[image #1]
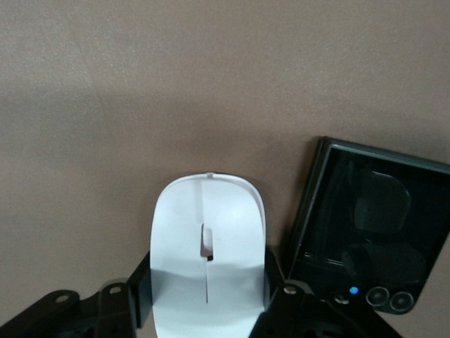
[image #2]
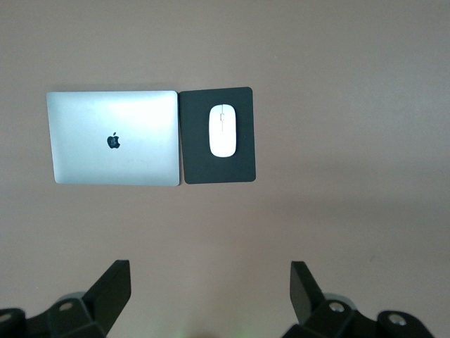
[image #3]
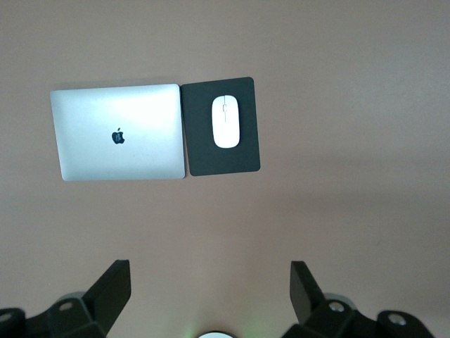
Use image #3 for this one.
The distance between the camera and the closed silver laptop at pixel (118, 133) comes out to 62 cm.
